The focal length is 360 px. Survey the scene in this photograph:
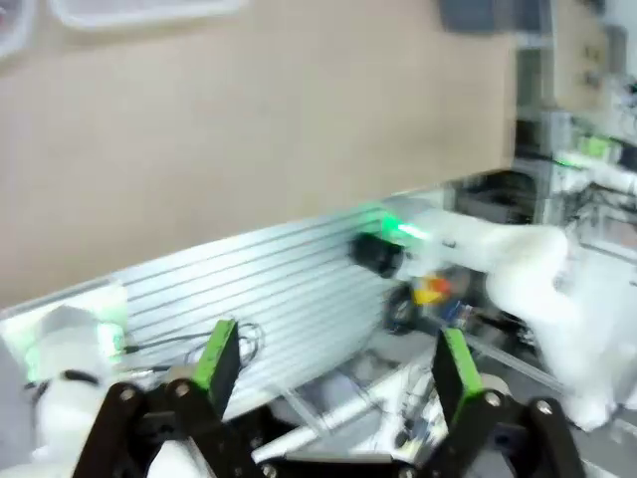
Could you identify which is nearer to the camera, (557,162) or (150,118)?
(150,118)

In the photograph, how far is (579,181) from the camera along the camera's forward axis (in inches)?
59.80

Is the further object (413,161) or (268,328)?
(268,328)

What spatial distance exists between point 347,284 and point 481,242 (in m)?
0.33

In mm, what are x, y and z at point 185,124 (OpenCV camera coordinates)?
(-164, -147, 409)

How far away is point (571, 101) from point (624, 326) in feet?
3.80

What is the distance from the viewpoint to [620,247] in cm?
131.6

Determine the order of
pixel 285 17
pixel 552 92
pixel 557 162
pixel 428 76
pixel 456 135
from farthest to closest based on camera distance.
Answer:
pixel 557 162
pixel 552 92
pixel 456 135
pixel 428 76
pixel 285 17

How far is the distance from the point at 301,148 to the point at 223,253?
25.8 centimetres

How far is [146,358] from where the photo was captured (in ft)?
1.89

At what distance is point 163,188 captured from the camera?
16.48 inches

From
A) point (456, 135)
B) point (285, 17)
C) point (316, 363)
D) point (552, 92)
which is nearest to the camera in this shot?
point (285, 17)

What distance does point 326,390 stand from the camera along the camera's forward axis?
894 millimetres

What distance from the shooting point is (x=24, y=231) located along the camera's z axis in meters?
0.33

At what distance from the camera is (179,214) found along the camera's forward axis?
442 millimetres

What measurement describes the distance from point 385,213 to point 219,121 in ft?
1.76

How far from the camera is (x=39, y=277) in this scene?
1.144ft

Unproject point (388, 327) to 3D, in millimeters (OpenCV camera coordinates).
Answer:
(201, 237, 1000)

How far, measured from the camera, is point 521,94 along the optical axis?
1498mm

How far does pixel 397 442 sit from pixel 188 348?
2.423 feet

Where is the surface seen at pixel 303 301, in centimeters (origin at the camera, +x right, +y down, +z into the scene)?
(-3.4, 12.7, 79.5)

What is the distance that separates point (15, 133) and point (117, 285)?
321 mm

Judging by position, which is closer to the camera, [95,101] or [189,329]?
[95,101]
